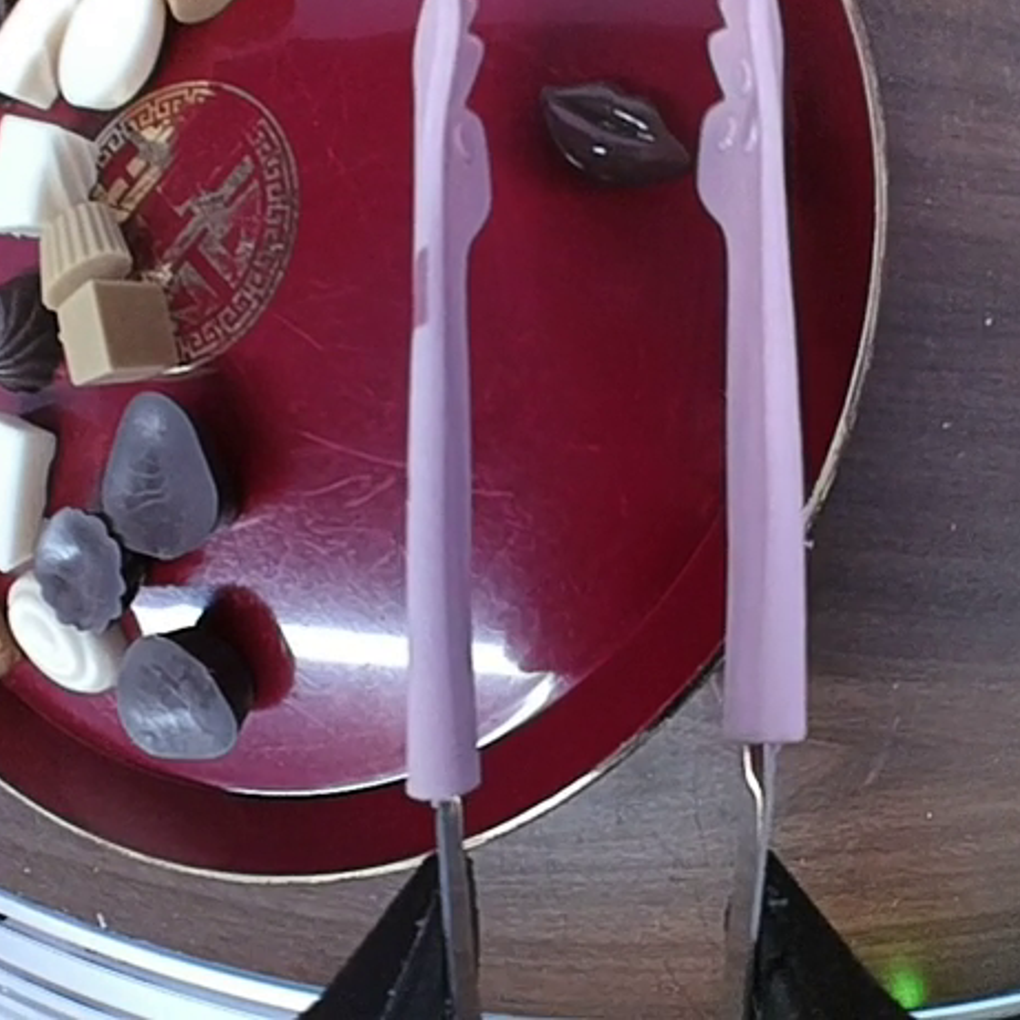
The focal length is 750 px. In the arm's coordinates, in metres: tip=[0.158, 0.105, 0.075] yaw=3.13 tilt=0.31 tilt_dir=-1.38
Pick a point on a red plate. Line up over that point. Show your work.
Red plate: pixel (259, 167)
Where the gripper would land: (614, 754)
Offset right in the picture ~ -0.077 m
Offset up in the picture ~ 0.120 m
Picture right, in the arm's axes = (cos(yaw), sin(yaw)) = (cos(3.13), sin(3.13)) = (-1.000, 0.012)
Picture up, in the arm's axes = (-sin(yaw), cos(yaw)) = (-0.012, -1.000)
Move = offset right * picture right + offset up * picture up = -0.077 * (-1.000, 0.012) + 0.120 * (-0.012, -1.000) = (0.076, -0.121) m
Goal = tip + move = (0.158, 0.105) + (0.076, -0.121) = (0.234, -0.016) m
Distance to move = sqrt(0.076**2 + (-0.121)**2) = 0.143 m
Lined up before moving (within 0.02 m)? 0.143 >= 0.02, so no
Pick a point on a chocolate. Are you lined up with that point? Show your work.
Chocolate: pixel (609, 133)
Where the gripper would land: (614, 754)
Offset right in the picture ~ 0.001 m
Offset up in the picture ~ 0.116 m
Picture right, in the arm's axes = (cos(yaw), sin(yaw)) = (cos(3.13), sin(3.13)) = (-1.000, 0.012)
Picture up, in the arm's axes = (-sin(yaw), cos(yaw)) = (-0.012, -1.000)
Move = offset right * picture right + offset up * picture up = 0.001 * (-1.000, 0.012) + 0.116 * (-0.012, -1.000) = (-0.002, -0.116) m
Goal = tip + move = (0.158, 0.105) + (-0.002, -0.116) = (0.156, -0.011) m
Distance to move = sqrt((-0.002)**2 + (-0.116)**2) = 0.116 m
Lined up (within 0.02 m)? 0.116 >= 0.02, so no
